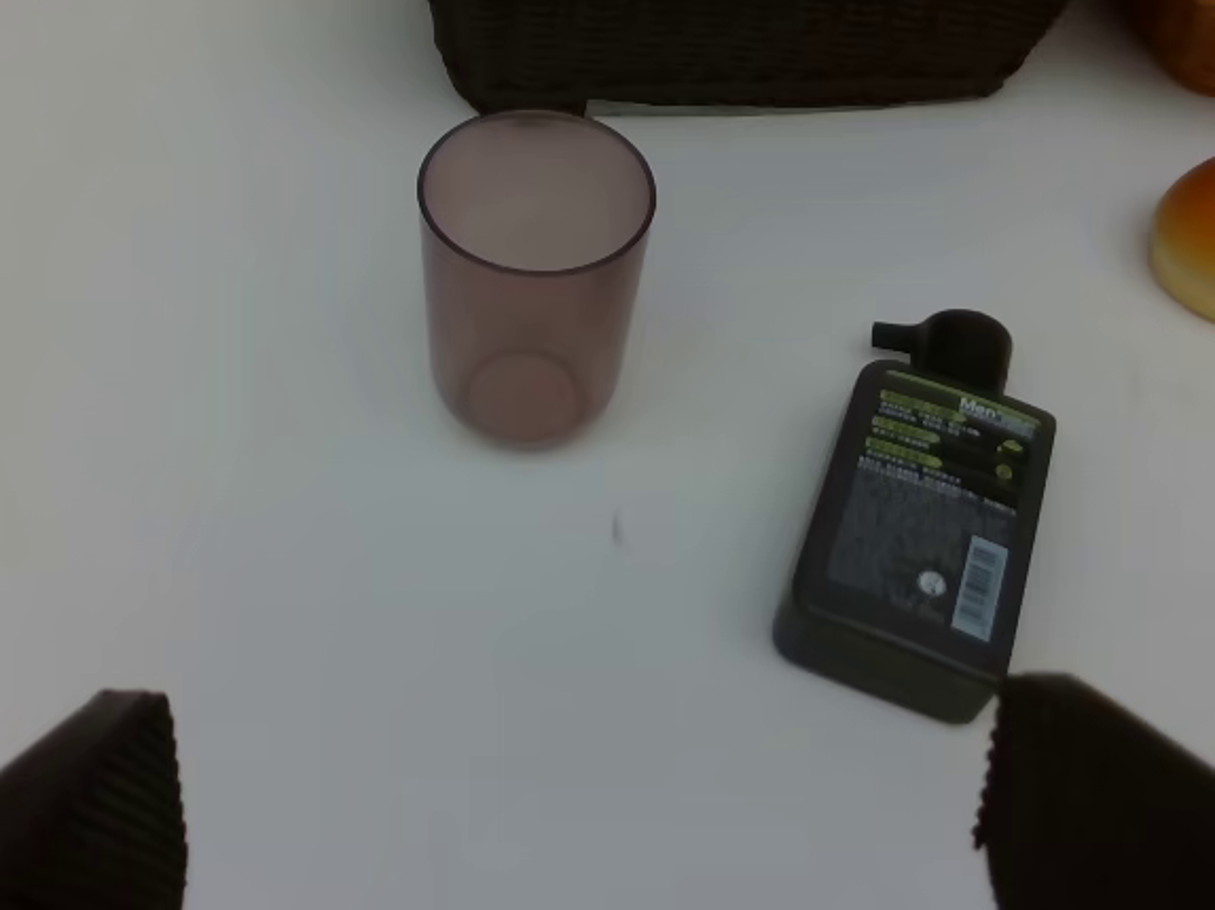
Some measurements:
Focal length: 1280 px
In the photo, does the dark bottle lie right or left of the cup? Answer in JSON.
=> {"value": "right"}
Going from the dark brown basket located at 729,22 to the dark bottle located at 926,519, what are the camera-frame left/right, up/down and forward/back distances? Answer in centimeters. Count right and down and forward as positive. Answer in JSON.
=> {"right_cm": 4.6, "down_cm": 17.9, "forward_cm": -9.7}
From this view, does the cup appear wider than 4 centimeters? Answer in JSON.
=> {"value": true}
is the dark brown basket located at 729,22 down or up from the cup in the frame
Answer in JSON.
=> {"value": "up"}
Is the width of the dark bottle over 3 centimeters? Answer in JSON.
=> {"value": true}
